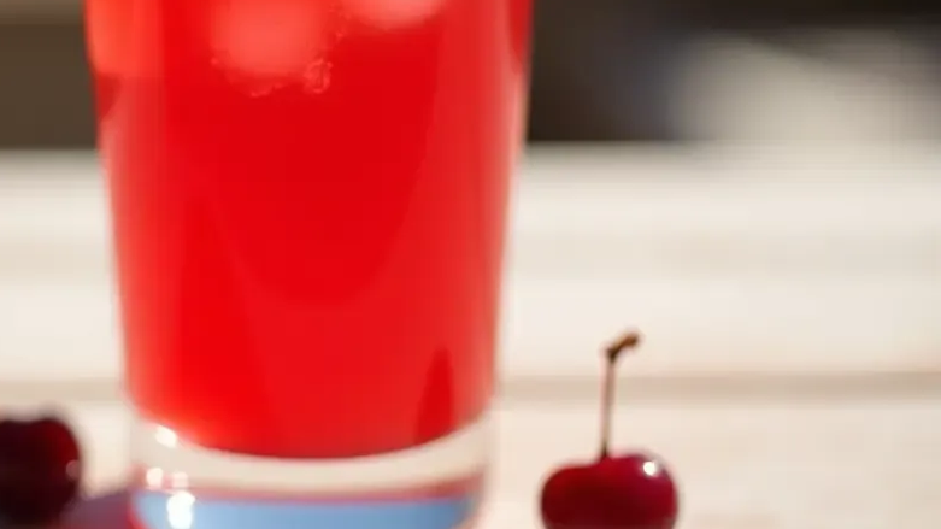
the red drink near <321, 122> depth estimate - 40.6 centimeters.
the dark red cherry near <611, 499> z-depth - 40.3 centimeters.
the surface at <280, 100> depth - 40.5 centimeters.
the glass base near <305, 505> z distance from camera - 40.7 centimeters.
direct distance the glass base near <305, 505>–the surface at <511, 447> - 6.6 centimeters.
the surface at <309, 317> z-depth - 40.9 centimeters.
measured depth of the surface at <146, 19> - 41.3 centimeters.
